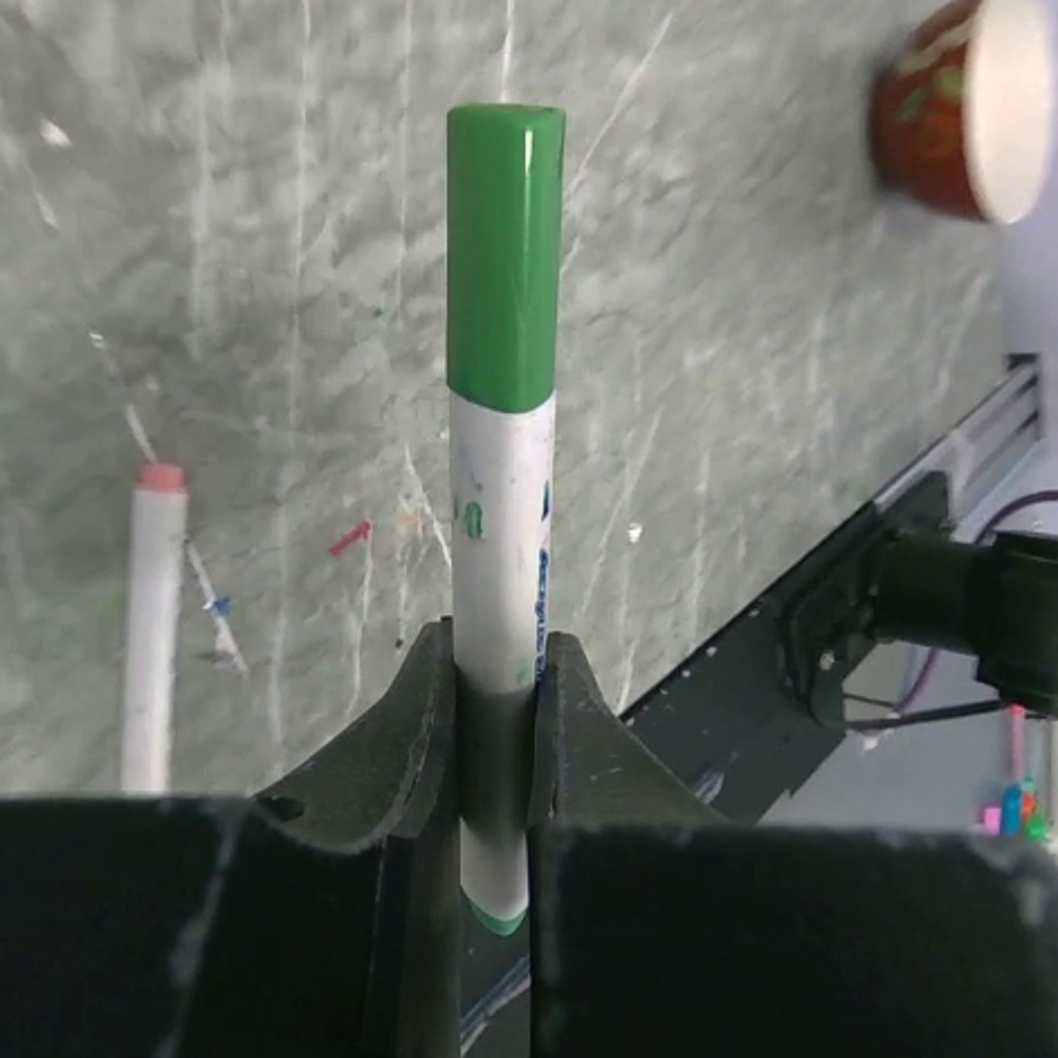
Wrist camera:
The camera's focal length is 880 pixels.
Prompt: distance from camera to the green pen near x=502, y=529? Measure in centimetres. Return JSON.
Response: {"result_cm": 10.2}

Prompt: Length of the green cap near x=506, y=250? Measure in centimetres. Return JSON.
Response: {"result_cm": 3.0}

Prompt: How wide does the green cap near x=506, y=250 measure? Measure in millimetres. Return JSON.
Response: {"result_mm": 11}

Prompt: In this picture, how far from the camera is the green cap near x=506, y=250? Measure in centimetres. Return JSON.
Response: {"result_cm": 8.7}

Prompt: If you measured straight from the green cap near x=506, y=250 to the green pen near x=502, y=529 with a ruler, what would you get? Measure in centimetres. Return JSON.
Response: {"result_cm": 3.1}

